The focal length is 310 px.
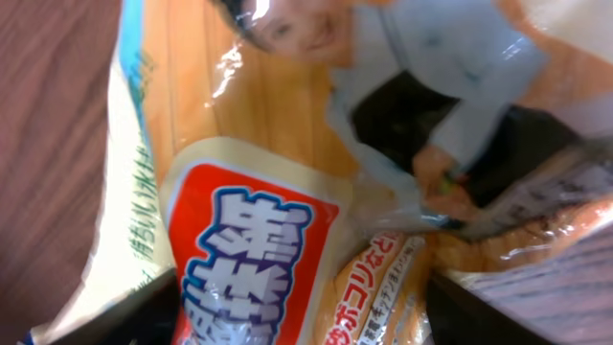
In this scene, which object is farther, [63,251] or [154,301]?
[63,251]

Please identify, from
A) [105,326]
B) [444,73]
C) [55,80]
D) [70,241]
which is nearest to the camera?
[105,326]

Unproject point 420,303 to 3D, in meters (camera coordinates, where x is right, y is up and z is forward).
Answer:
(0.033, -0.037, 0.086)

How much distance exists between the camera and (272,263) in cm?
7.0

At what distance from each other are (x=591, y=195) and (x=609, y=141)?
0.048ft

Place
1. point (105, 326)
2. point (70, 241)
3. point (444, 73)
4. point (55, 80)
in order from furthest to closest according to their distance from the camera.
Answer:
1. point (70, 241)
2. point (55, 80)
3. point (444, 73)
4. point (105, 326)

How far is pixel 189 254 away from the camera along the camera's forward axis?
6.9cm

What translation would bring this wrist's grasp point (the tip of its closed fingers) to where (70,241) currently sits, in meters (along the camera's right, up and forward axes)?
(-0.118, 0.000, 0.061)

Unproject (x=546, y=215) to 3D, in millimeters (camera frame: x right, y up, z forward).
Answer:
(67, -12, 85)

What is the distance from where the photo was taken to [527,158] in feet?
0.271

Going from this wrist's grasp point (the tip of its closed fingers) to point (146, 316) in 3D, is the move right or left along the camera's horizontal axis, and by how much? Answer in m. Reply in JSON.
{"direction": "left", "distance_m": 0.035}

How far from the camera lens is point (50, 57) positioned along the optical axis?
0.123m

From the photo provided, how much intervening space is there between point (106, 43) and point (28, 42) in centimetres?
4.0

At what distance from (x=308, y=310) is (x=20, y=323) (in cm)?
22.8

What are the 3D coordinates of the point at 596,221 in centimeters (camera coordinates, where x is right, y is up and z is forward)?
(7.8, -1.4, 8.2)

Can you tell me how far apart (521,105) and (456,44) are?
2.3 centimetres

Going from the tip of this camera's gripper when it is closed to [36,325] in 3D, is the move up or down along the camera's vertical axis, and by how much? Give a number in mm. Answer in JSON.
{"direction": "down", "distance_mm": 61}

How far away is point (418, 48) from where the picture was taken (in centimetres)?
8.0

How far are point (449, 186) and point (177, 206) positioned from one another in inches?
2.81

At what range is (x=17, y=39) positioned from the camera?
0.125 meters

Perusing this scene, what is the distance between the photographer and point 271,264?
2.76 inches

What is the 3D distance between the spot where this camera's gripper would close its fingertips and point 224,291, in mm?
31

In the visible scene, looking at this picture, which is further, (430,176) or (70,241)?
(70,241)

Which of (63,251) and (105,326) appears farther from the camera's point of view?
(63,251)

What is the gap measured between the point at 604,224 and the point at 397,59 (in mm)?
71

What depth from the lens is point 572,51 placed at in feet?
0.239

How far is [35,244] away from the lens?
0.543ft
